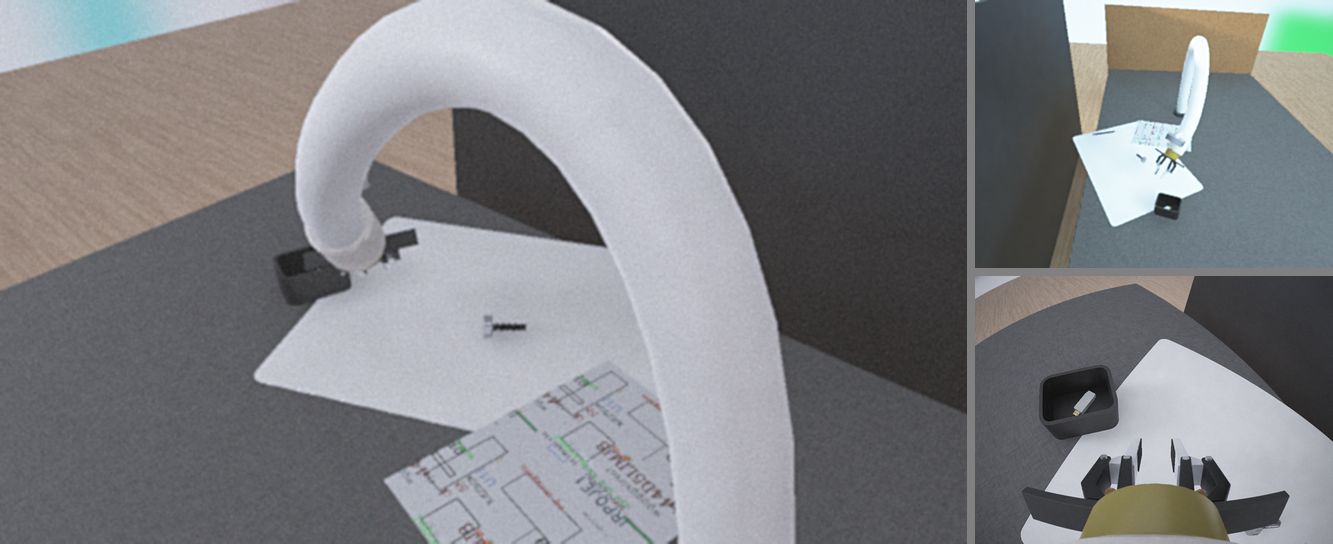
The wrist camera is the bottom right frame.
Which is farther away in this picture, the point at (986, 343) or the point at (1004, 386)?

the point at (986, 343)

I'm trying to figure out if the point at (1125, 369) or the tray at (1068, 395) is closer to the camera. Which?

the tray at (1068, 395)

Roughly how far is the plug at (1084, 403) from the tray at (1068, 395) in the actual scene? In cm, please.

approximately 3.4 cm

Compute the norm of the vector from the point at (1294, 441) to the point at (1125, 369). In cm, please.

approximately 32.1 cm

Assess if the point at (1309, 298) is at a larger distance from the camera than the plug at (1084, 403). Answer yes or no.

yes

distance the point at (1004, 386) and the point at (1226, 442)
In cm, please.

approximately 35.8 cm

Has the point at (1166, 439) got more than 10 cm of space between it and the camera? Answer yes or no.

yes

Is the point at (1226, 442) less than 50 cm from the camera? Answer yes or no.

yes

